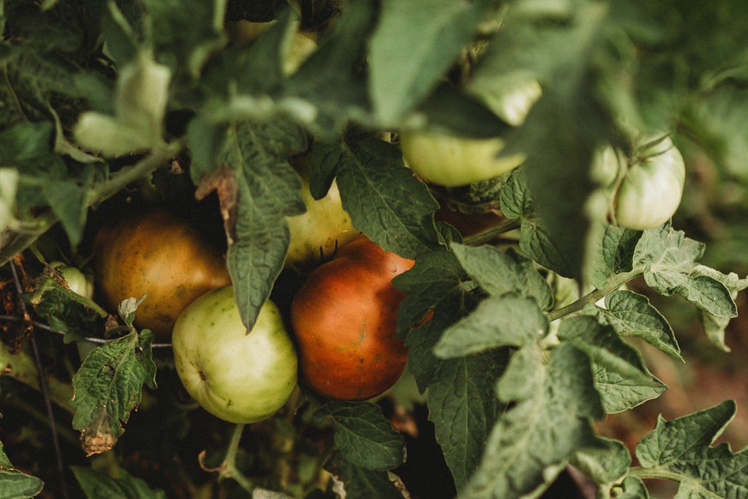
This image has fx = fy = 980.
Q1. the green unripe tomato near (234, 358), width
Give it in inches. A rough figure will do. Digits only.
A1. 2

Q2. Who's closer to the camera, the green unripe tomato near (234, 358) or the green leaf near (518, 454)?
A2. green leaf

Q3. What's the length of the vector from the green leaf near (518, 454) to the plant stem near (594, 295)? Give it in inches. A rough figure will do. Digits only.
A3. 5

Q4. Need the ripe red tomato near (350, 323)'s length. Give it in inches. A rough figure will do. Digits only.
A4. 3

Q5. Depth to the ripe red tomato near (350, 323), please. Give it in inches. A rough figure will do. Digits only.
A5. 18

